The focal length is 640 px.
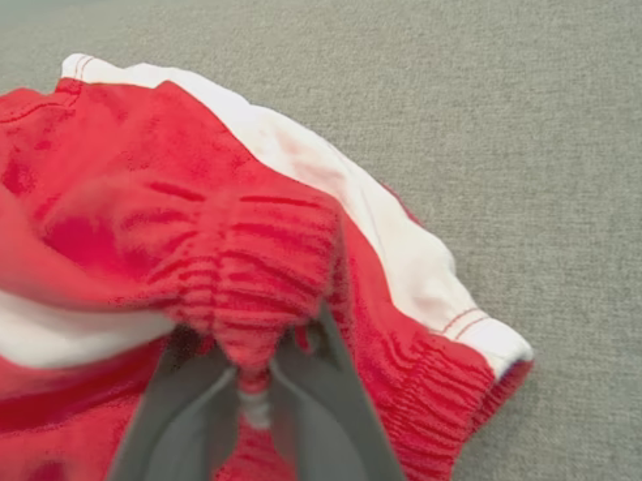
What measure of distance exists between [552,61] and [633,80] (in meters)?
0.029

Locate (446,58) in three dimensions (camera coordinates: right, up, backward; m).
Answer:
(0.052, 0.077, -0.275)

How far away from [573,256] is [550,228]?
0.012 meters

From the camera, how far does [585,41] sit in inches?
10.35

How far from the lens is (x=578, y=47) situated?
26.1 centimetres

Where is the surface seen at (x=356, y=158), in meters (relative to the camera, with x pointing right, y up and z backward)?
(0.013, 0.031, -0.244)

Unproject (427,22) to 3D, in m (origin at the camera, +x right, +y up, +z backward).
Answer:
(0.048, 0.099, -0.295)

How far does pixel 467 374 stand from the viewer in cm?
15.5

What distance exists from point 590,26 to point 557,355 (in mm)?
151

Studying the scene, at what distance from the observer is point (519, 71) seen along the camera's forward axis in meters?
0.259

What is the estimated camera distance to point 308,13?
0.326 metres

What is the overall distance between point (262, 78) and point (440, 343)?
17.4cm

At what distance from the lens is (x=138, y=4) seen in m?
0.387

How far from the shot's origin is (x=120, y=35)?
361 mm

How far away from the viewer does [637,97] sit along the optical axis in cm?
23.6

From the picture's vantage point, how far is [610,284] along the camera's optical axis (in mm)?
193
